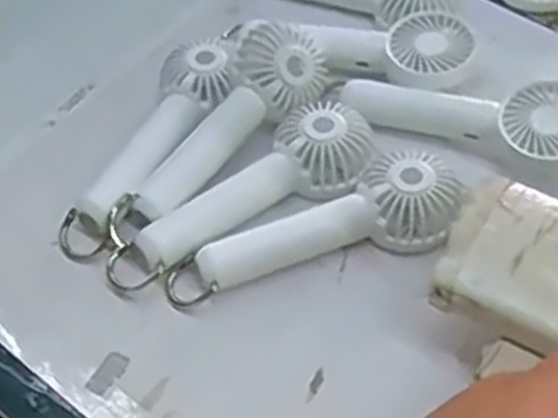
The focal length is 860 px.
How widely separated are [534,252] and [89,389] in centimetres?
22.6

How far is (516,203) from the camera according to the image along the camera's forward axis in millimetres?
417

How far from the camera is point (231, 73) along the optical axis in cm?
50.9

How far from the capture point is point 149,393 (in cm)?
42.5

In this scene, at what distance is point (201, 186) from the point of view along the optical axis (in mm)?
493

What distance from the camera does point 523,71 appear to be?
55.6 centimetres

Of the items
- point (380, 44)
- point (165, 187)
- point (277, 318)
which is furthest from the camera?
point (380, 44)

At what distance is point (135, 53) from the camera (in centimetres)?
56.9

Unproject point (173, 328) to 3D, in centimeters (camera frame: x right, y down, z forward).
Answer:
(-5.4, 6.2, 44.6)

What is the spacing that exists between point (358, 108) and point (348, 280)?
0.11m

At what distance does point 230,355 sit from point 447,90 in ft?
0.69

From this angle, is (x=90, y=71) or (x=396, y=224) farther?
(x=90, y=71)

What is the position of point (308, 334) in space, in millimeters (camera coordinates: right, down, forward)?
(15, 64, 436)

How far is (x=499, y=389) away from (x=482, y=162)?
20.8 centimetres

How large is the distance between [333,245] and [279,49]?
123 millimetres

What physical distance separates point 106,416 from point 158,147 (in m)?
0.16

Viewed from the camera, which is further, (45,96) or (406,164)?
(45,96)

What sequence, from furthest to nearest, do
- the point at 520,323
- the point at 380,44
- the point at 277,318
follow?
the point at 380,44 > the point at 277,318 > the point at 520,323

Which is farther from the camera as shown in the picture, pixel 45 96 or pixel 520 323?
pixel 45 96

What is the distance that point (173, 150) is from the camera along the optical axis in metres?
0.49

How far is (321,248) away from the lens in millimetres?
463

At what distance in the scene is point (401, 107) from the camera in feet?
1.67

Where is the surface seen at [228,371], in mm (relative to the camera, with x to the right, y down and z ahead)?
(-25, 80, 428)
